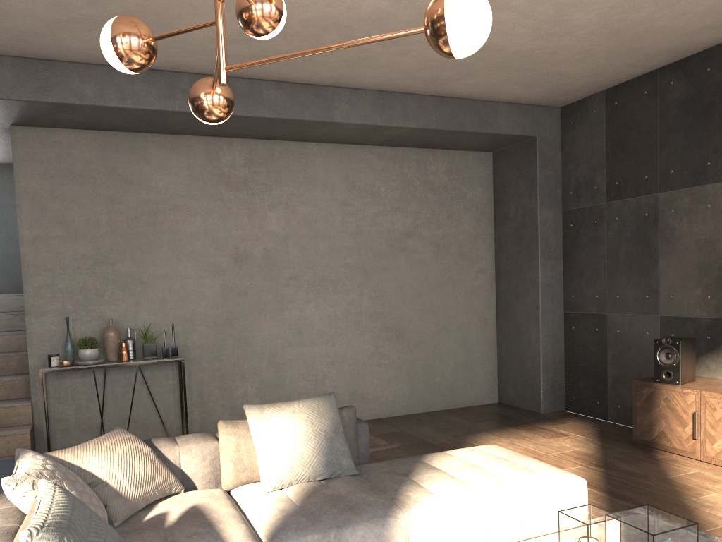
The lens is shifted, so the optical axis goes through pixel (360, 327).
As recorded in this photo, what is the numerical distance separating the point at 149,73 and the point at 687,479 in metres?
4.80

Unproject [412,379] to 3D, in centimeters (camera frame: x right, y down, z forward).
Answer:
(54, 54, 653)

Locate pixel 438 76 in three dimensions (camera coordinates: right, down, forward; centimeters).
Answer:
(64, -206, 511)

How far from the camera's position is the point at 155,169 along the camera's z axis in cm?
542

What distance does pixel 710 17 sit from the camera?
4.13m

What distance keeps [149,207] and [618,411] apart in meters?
4.61

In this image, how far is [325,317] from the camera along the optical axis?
20.0ft

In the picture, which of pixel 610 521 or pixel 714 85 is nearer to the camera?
pixel 610 521

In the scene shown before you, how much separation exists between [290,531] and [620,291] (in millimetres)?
4155

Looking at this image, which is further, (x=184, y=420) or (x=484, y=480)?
(x=184, y=420)

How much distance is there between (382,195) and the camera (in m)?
6.28

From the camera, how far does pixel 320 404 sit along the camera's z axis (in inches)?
135

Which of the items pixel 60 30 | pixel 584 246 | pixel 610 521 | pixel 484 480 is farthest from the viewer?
pixel 584 246

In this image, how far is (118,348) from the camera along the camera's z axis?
5216 millimetres

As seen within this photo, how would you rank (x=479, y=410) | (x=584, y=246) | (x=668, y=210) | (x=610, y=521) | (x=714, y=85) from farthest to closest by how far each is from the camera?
(x=479, y=410)
(x=584, y=246)
(x=668, y=210)
(x=714, y=85)
(x=610, y=521)

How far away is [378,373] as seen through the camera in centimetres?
637

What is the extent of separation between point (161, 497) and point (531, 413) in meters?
4.29

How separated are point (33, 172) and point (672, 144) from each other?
17.0 ft

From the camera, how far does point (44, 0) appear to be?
11.6ft

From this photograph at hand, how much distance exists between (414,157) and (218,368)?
2905mm

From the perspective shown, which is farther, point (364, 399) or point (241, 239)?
point (364, 399)

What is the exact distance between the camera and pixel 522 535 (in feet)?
10.1

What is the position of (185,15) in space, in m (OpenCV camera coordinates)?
(-1.07, -1.90, 3.80)
